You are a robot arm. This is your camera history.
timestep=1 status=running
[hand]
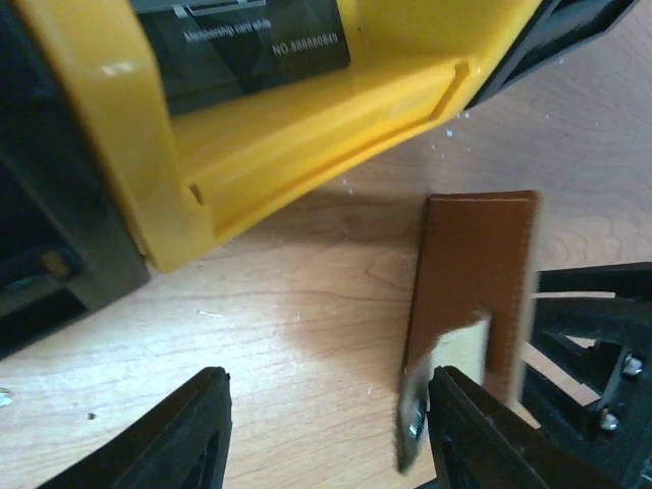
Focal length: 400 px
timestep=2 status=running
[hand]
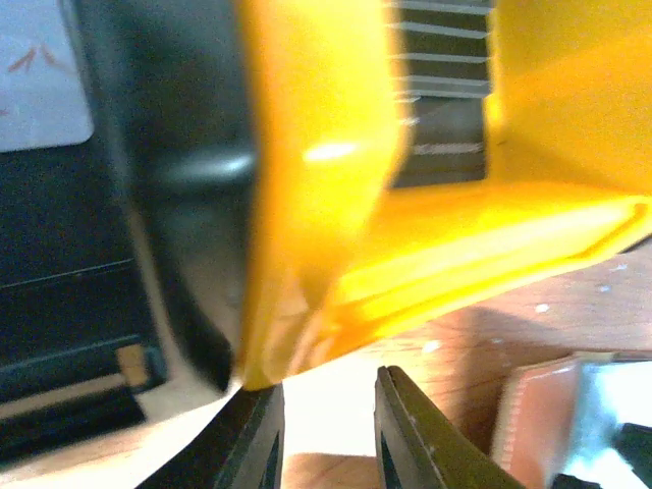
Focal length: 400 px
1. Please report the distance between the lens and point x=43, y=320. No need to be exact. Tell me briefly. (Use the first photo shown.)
I'd say 8 centimetres.
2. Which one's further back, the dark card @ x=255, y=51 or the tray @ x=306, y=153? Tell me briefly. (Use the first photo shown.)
The dark card, I'd say.
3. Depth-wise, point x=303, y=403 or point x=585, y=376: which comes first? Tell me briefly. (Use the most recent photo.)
Point x=303, y=403, it seems.
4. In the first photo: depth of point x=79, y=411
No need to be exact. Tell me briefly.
Its depth is about 12 centimetres.
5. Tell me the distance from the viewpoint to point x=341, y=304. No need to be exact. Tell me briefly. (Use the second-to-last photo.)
It's about 17 centimetres away.
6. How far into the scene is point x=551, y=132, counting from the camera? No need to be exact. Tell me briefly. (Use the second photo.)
Roughly 13 centimetres from the viewpoint.
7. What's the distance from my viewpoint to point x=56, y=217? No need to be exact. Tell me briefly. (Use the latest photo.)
It's 9 centimetres away.
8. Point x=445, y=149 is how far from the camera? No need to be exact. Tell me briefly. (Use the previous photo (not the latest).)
19 centimetres from the camera.
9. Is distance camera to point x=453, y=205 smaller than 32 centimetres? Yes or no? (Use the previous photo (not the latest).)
yes
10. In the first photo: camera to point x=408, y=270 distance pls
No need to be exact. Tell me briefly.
Its depth is about 19 centimetres.
